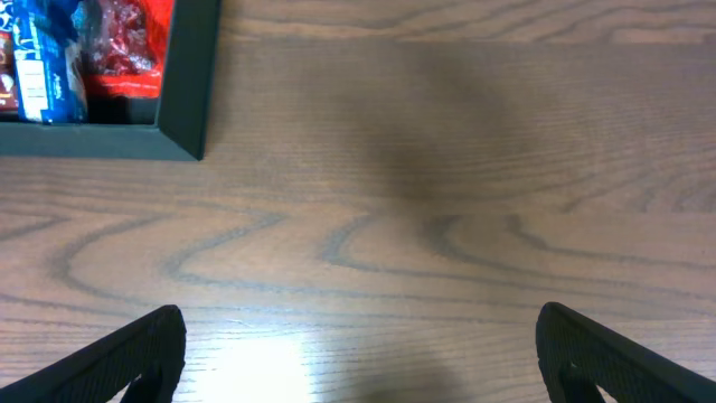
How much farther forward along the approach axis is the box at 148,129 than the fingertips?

Looks like 0.172 m.

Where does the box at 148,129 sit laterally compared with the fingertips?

Looks like 0.143 m to the left.

